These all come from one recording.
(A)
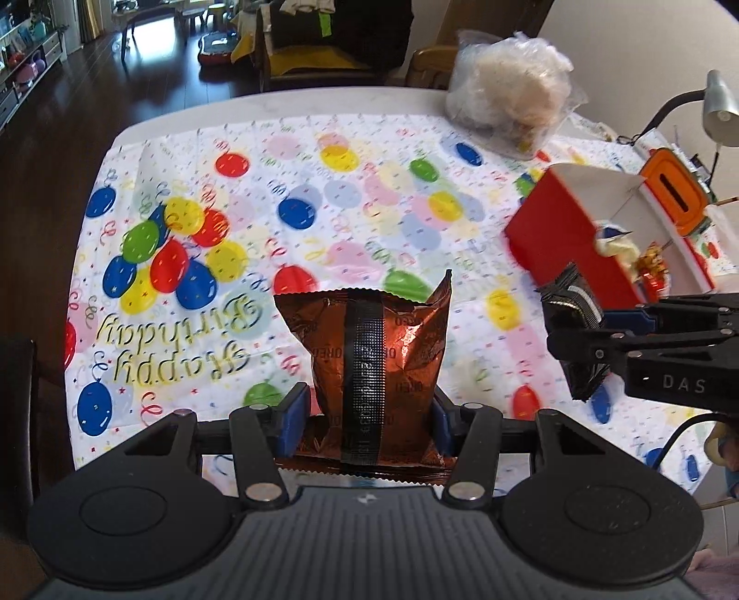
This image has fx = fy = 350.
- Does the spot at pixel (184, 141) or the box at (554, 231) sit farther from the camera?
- The spot at pixel (184, 141) lies farther out.
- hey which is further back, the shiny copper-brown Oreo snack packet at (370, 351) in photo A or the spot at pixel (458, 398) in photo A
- It's the spot at pixel (458, 398) in photo A.
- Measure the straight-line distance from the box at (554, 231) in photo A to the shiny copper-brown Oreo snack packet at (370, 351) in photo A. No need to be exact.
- Straight line: 28 cm.
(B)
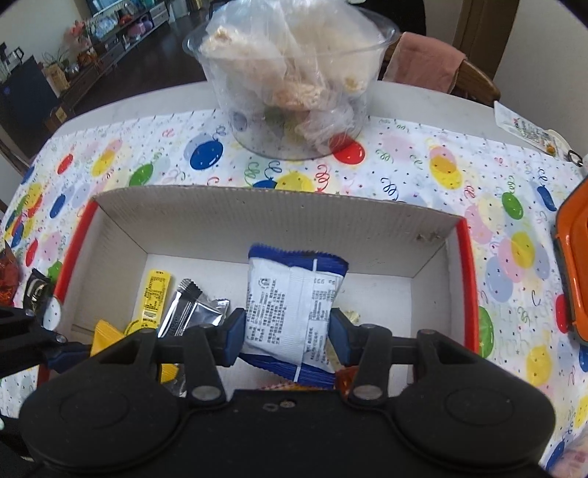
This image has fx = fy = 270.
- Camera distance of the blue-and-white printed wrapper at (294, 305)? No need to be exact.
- Somewhere near 14 cm.
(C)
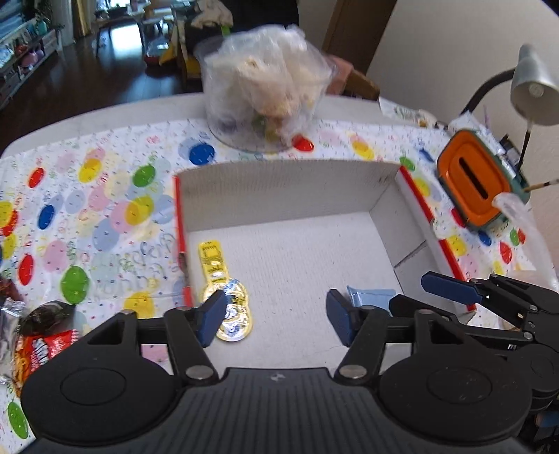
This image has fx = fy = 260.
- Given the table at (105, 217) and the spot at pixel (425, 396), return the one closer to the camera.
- It looks like the spot at pixel (425, 396) is nearer.
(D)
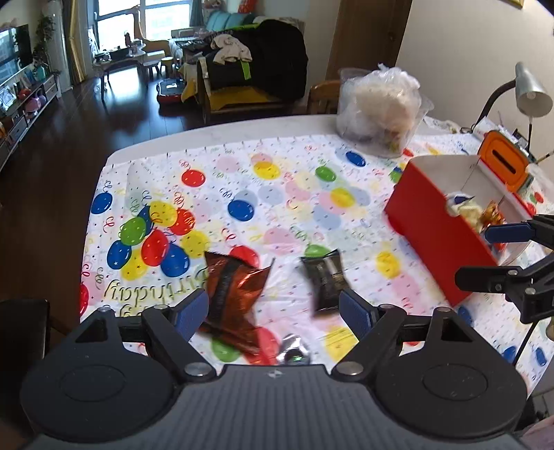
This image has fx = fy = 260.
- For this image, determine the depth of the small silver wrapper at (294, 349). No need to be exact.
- 26 cm, roughly.
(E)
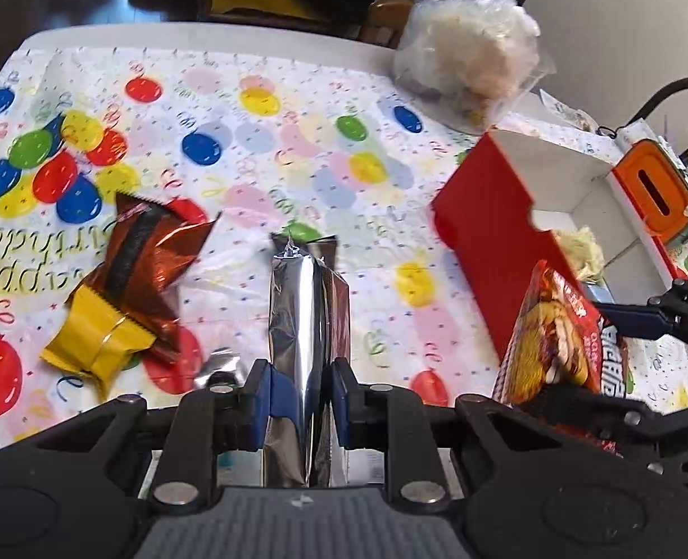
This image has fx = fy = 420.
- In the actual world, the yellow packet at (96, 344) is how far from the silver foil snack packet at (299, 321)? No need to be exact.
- About 14 cm, straight-line.
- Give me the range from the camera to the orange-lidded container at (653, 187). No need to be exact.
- Looks like 61 cm.
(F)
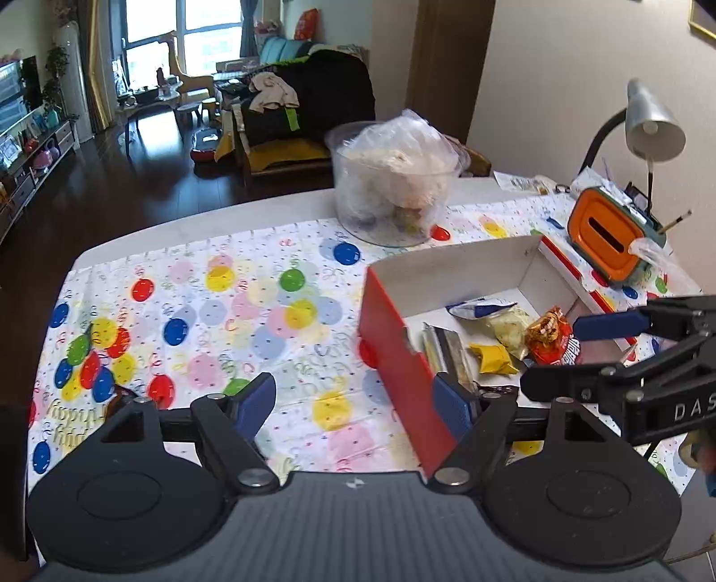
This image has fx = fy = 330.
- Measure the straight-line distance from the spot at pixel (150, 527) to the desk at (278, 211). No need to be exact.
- It's about 60 cm.
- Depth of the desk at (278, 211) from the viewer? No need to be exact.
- Roughly 59 cm from the viewpoint.
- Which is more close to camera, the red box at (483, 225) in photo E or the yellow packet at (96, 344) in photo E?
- The yellow packet is nearer.
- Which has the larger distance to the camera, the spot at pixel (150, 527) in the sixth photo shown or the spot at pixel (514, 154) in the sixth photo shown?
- The spot at pixel (514, 154) in the sixth photo shown is more distant.
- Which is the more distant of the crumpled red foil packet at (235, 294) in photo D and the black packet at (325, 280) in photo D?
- The black packet.
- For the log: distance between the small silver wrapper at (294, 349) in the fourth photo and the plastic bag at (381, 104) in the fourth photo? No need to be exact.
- Looks like 46 cm.
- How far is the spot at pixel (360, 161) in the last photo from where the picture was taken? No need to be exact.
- The depth is 45 cm.
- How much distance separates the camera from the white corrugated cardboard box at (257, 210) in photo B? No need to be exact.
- About 18 cm from the camera.
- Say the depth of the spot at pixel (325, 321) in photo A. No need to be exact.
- I'd estimate 14 cm.
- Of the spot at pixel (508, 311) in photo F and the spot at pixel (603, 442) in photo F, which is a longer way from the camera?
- I think the spot at pixel (508, 311) in photo F.
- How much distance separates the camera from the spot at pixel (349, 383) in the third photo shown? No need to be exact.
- That's 6 cm.
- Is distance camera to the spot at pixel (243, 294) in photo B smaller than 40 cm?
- Yes
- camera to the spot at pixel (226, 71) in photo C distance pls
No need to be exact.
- The camera is 30 cm from the spot at pixel (226, 71) in photo C.
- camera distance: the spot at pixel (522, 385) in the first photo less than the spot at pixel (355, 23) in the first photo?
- Yes
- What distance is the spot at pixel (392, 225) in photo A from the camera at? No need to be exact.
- 36 cm, roughly.
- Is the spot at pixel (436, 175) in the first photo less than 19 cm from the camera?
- No
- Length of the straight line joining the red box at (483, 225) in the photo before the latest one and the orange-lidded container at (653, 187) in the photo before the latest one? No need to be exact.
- About 52 cm.
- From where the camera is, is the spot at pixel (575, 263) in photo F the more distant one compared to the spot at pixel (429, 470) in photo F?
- Yes
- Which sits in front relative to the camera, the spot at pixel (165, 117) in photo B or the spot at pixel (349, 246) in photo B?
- The spot at pixel (349, 246) in photo B.
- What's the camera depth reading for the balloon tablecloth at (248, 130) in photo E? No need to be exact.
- Its depth is about 40 cm.
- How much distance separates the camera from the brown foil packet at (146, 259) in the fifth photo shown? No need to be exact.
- Approximately 23 cm.
